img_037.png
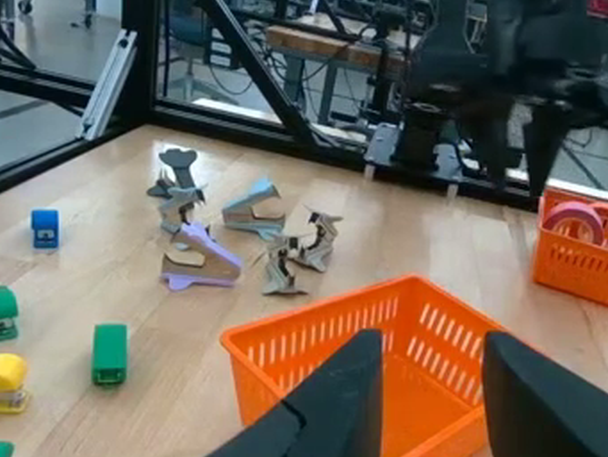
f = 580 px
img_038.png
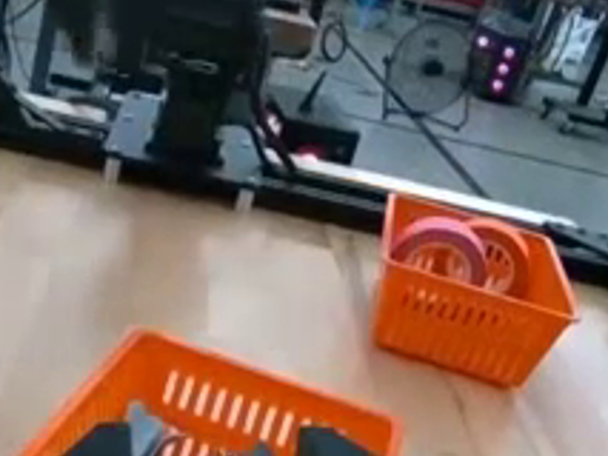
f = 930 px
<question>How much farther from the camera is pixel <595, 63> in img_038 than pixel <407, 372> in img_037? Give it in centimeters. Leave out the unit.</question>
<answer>395.1</answer>
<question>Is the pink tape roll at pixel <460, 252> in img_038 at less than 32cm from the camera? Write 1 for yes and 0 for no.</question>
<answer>0</answer>
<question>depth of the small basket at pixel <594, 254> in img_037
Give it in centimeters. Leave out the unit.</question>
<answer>48.4</answer>
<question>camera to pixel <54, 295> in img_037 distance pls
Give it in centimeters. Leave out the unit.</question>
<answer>40.0</answer>
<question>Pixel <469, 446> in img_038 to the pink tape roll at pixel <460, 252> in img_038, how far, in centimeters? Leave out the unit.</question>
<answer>16.0</answer>
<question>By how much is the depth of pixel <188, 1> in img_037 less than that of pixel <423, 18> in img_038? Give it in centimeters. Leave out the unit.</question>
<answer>335.0</answer>
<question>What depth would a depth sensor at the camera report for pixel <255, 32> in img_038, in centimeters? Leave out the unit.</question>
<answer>69.2</answer>
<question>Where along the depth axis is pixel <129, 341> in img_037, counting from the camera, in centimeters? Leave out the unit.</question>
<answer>36.6</answer>
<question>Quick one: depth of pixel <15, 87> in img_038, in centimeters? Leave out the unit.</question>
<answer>71.6</answer>
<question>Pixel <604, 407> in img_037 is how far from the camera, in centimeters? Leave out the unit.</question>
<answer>6.7</answer>
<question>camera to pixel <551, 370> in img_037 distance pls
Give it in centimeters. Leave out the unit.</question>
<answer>8.0</answer>
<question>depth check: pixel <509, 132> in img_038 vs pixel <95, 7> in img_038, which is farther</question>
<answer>pixel <509, 132> in img_038</answer>
